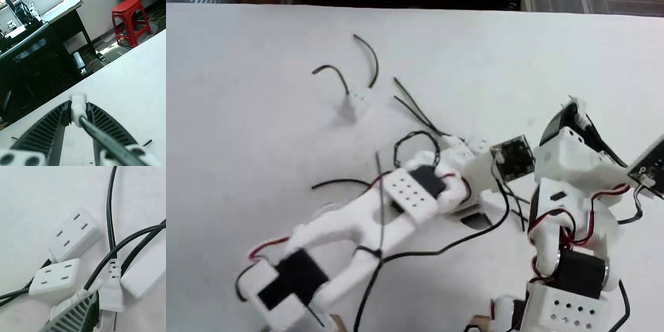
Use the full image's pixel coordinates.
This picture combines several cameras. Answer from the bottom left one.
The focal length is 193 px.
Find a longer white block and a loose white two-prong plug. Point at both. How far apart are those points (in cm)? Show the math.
Longer white block: at (150, 268), depth ≈ 14.4 cm
Loose white two-prong plug: at (112, 294), depth ≈ 14.8 cm
Difference in the image plane ≈ 3.4 cm
Depth difference = 14.8 - 14.4 = 0.4 cm
Distance = √(difference in the image plane² + depth difference²) = √(3.4² + 0.4²) = 3.4 cm
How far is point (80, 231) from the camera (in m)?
0.17
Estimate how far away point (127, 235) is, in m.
0.18
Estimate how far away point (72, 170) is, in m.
0.21
